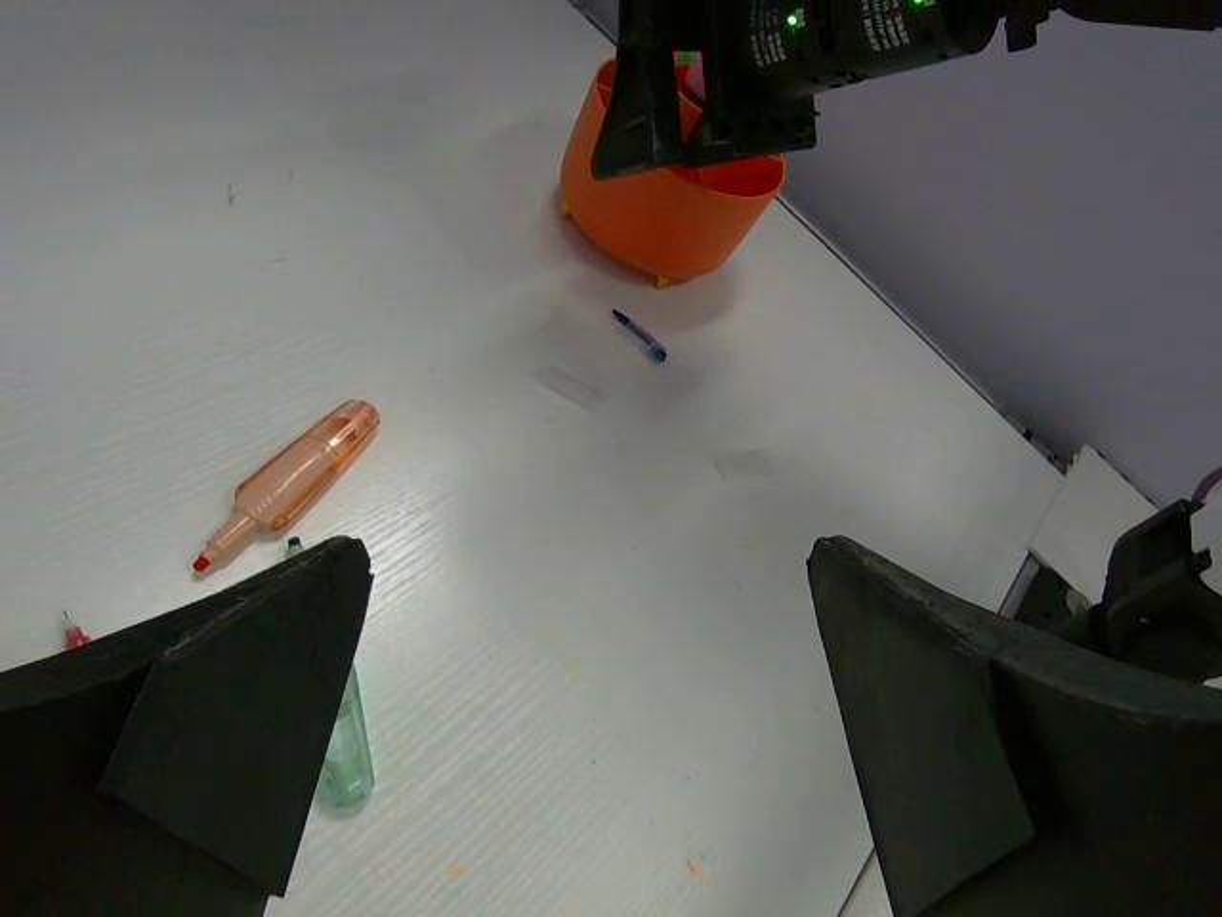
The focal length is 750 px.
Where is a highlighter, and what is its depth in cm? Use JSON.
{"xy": [273, 497], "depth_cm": 33.5}
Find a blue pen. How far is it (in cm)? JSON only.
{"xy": [638, 333], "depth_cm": 51.6}
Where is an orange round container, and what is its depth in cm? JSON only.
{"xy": [676, 220], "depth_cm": 49.7}
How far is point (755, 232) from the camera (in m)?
0.657
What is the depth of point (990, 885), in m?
0.085
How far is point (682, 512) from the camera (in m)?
0.446
